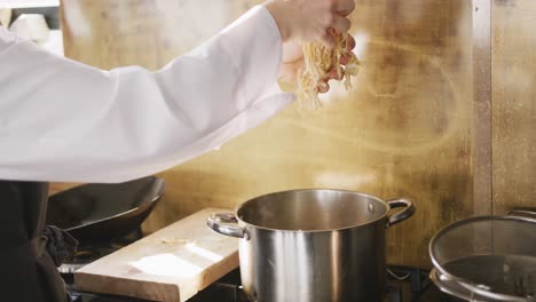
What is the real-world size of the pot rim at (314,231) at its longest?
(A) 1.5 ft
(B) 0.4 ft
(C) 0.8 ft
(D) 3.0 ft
(C) 0.8 ft
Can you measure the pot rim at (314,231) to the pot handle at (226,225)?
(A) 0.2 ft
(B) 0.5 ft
(B) 0.5 ft
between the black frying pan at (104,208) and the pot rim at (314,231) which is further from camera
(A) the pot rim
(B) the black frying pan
(B) the black frying pan
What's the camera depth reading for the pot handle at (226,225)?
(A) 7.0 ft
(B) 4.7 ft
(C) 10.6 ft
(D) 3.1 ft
(B) 4.7 ft
